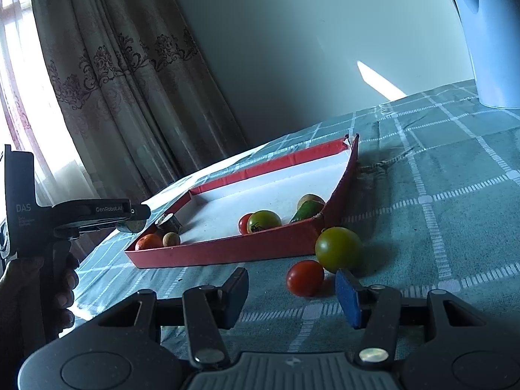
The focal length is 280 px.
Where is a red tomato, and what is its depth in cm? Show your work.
Pixel: (305, 278)
Opposite edges: (285, 278), (324, 278)
Span in pixels = 324 − 285 = 39 px
Physical span ≈ 2.7 cm
Depth = focal length × physical span ÷ span in pixels = 280 × 2.7 ÷ 39 = 19.4 cm
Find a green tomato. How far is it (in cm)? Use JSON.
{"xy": [338, 250], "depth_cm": 18.6}
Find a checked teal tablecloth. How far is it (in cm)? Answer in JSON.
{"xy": [482, 201], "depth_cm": 18.9}
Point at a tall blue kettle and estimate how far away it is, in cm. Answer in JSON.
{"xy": [500, 37], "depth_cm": 26.5}
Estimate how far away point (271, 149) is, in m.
0.66
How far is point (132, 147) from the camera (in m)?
1.00
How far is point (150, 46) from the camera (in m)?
1.09
